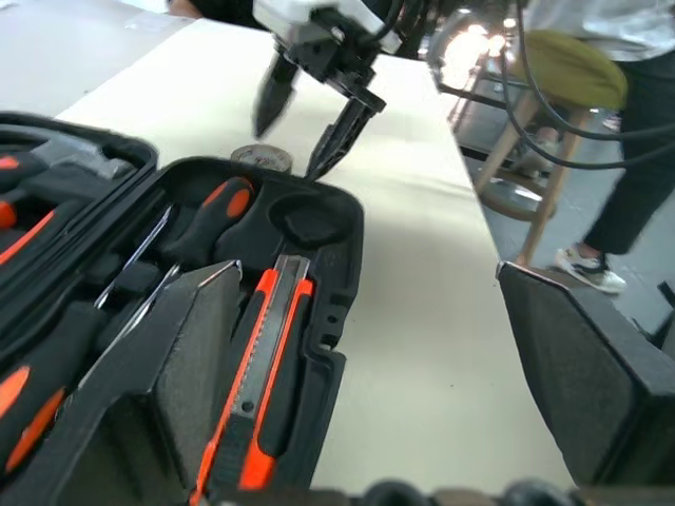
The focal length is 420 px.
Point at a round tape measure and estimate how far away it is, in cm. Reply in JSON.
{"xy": [261, 155], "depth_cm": 31.5}
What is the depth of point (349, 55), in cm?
24.3
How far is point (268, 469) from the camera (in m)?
0.16
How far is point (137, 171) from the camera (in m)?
0.28
